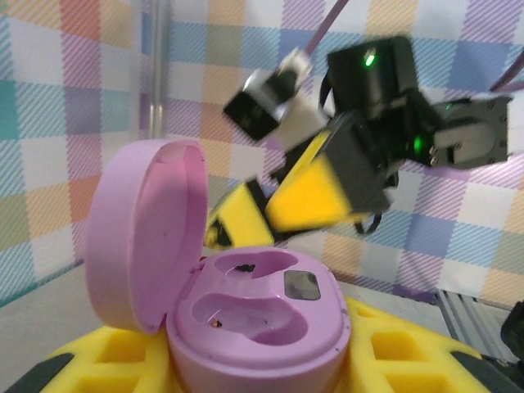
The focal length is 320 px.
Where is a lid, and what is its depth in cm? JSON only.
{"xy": [146, 221], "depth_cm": 6.8}
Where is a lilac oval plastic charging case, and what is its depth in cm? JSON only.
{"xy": [259, 327], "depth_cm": 6.7}
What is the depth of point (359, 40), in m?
0.66
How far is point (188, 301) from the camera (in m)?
0.07
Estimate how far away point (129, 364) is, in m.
0.06
